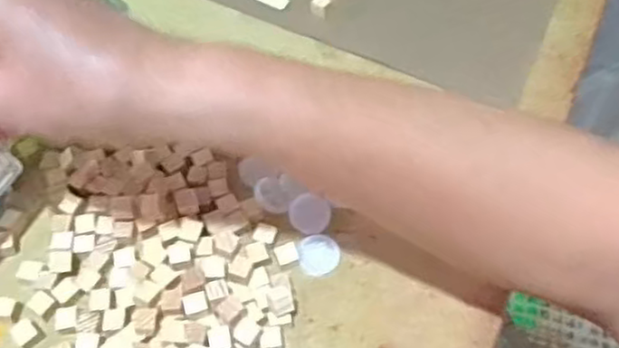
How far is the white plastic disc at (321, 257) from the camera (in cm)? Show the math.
Edge pixels: (298, 254), (341, 254)
Real size ≈ 2.4 cm
Size in the image = 341 − 298 = 43 px
Focal length ≈ 700 px
Depth = focal length × real size / size in the image = 700 × 2.4 / 43 = 39.1 cm
